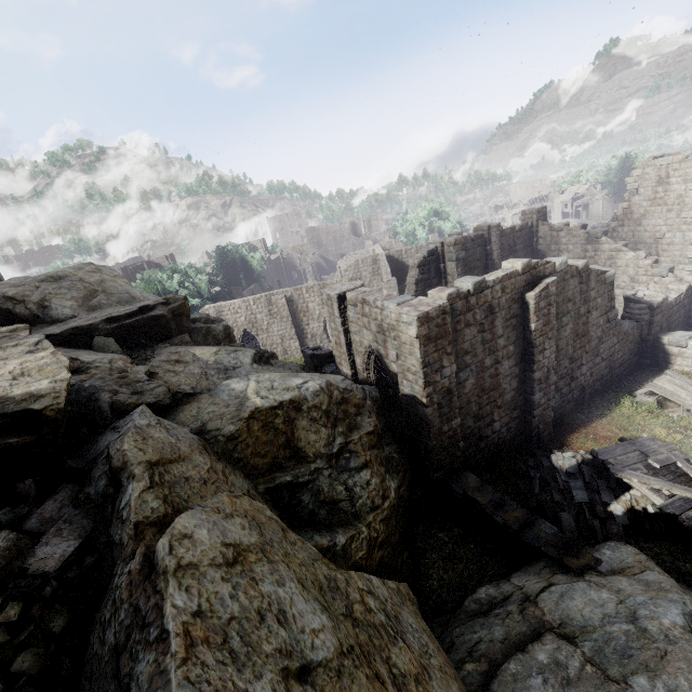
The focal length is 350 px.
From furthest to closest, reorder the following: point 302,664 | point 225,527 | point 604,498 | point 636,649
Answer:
point 604,498 > point 636,649 > point 225,527 > point 302,664

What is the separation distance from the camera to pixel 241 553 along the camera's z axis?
3.83m

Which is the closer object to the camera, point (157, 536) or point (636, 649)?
point (157, 536)

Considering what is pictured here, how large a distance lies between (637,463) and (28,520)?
48.6ft

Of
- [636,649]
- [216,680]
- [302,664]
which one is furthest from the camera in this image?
[636,649]

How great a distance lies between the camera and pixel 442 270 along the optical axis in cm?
2214

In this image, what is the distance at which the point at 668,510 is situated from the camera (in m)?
9.16

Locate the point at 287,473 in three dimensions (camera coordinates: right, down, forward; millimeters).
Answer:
(-1263, 2724, 7418)

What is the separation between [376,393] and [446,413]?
8.11ft

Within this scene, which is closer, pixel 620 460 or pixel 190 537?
pixel 190 537

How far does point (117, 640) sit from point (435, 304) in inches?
360

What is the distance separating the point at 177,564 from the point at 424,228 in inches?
3229

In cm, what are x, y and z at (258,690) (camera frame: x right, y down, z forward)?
(-67, 265, 266)

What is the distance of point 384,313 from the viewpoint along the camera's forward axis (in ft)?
37.4

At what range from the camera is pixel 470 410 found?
1223 centimetres

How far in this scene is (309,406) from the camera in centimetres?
818

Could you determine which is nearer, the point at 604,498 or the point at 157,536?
the point at 157,536

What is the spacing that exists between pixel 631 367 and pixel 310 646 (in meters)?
20.9

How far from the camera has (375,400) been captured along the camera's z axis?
10.3 meters

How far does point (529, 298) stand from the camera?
12.0 metres

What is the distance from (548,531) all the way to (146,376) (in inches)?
436

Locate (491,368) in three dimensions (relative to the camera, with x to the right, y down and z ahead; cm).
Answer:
(512, 78, 1219)

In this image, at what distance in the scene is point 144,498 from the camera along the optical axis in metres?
4.41
